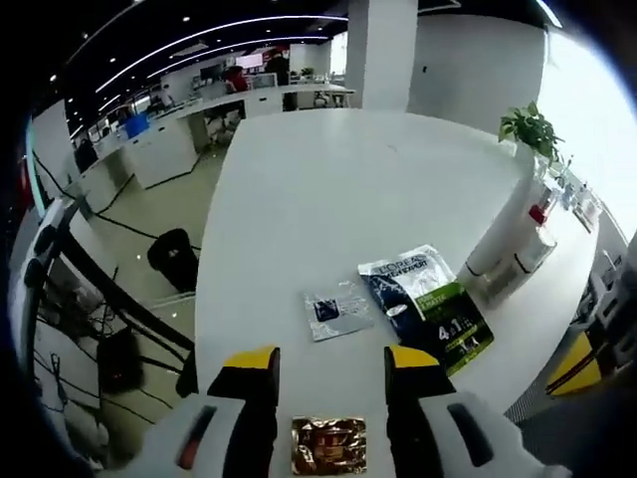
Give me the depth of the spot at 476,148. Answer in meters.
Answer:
0.642 m
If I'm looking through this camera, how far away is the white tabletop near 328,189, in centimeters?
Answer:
35.6 cm
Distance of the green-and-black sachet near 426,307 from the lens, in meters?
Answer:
0.209 m
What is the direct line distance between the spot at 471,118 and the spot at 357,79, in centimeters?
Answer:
154.9 cm
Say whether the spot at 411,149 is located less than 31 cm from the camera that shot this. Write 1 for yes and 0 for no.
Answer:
0
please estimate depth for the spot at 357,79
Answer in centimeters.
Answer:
198.5 cm
